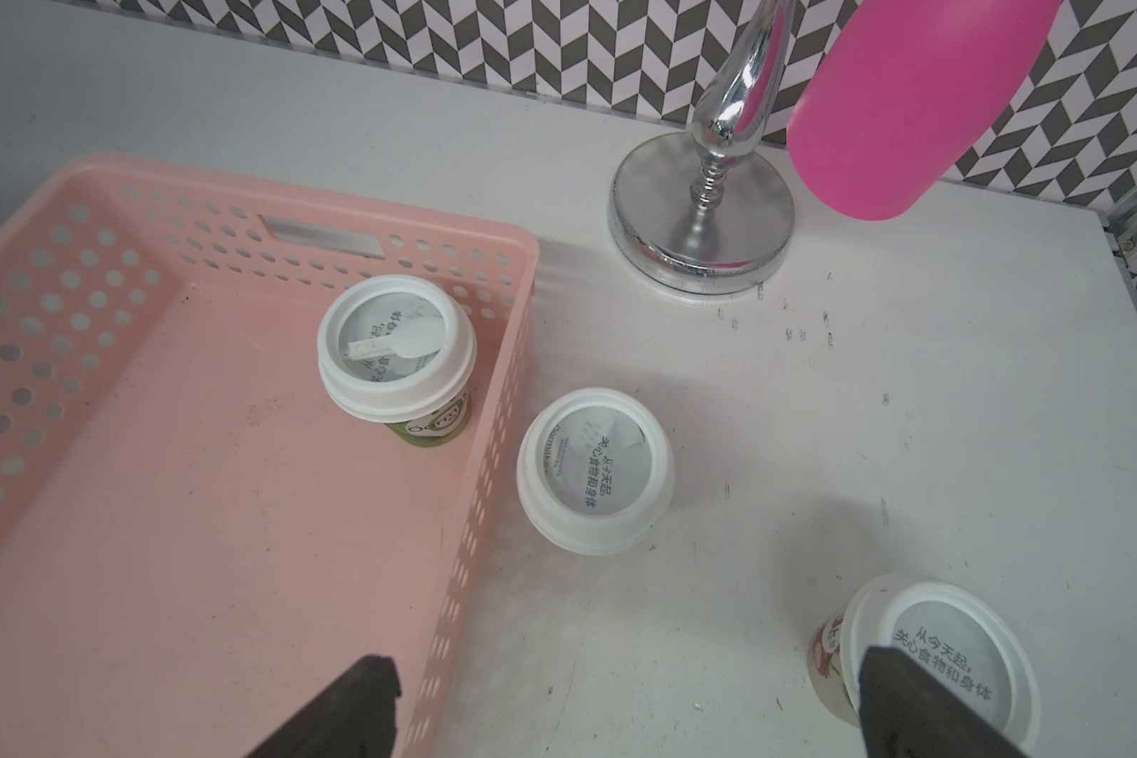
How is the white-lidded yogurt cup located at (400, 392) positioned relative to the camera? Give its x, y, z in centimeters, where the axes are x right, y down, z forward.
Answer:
-8.7, -0.1, 21.6
